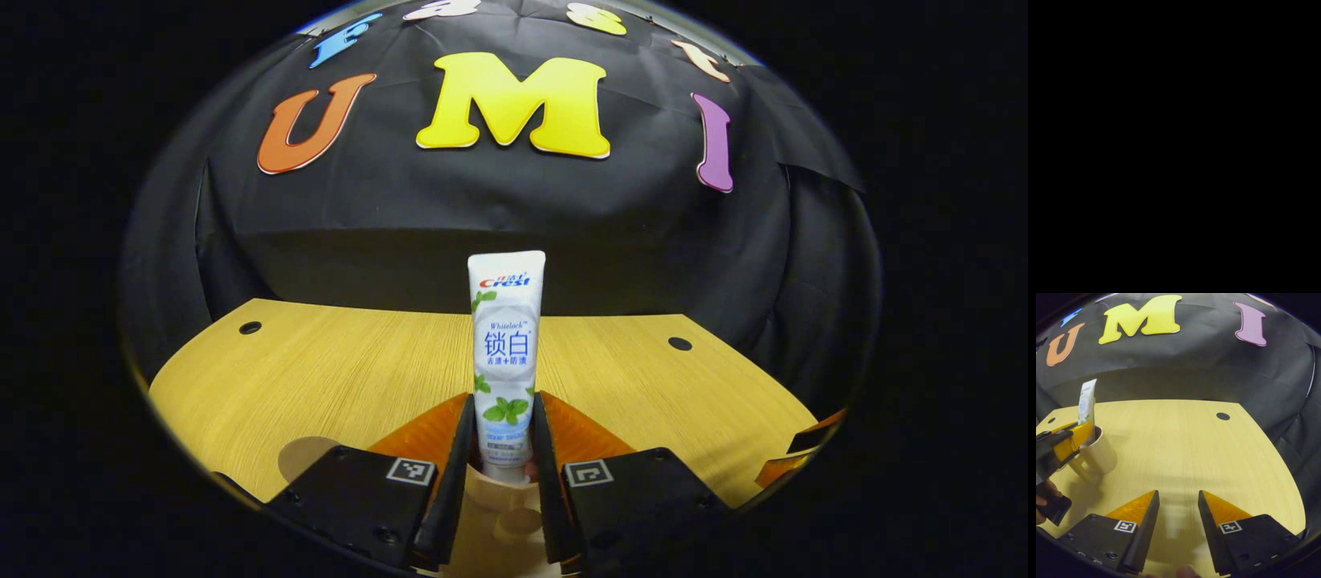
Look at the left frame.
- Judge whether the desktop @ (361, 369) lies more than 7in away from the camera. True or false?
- true
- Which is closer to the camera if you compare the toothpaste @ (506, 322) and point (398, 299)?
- the toothpaste @ (506, 322)
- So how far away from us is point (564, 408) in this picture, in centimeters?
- 12.1cm
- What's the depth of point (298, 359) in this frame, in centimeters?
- 28.1cm
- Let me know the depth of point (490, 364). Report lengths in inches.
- 4.5in
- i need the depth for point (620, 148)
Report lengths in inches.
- 15.6in
